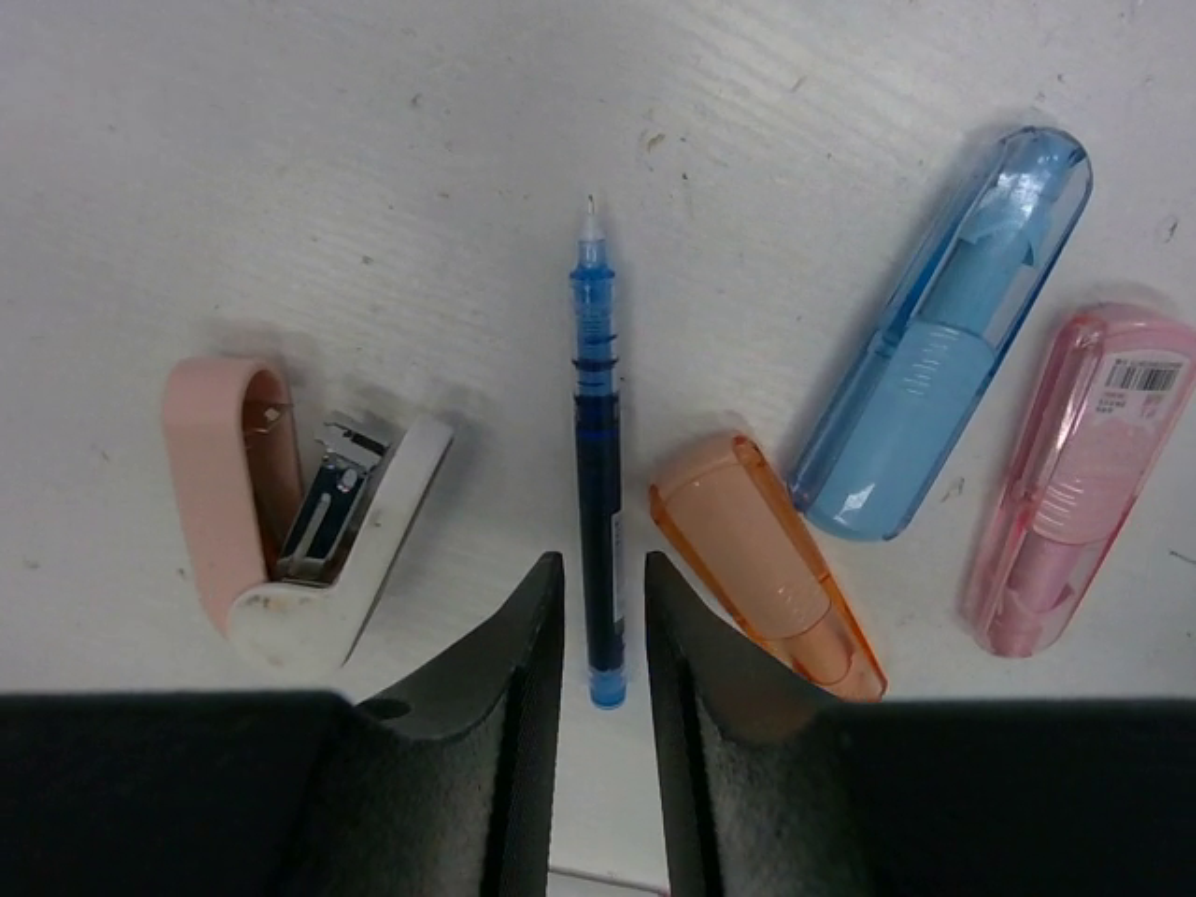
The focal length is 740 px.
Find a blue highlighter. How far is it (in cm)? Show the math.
Location: (899, 412)
Endpoints: (830, 531), (1059, 131)
Span in pixels = √((1059 − 830)² + (531 − 131)²) = 461 px
Physical span ≈ 8.5 cm
Depth = focal length × physical span / span in pixels = 740 × 8.5 / 461 = 13.6 cm
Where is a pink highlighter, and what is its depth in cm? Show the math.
Location: (1118, 374)
Endpoints: (1013, 461), (1133, 503)
Span in pixels = √((1133 − 1013)² + (503 − 461)²) = 127 px
Physical span ≈ 2.6 cm
Depth = focal length × physical span / span in pixels = 740 × 2.6 / 127 = 15.1 cm
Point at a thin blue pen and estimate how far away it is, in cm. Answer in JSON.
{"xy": [595, 355], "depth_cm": 14.4}
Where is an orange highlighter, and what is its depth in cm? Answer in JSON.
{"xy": [724, 512], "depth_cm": 15.5}
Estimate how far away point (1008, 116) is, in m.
0.132
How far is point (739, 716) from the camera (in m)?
0.072
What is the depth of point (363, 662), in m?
0.190
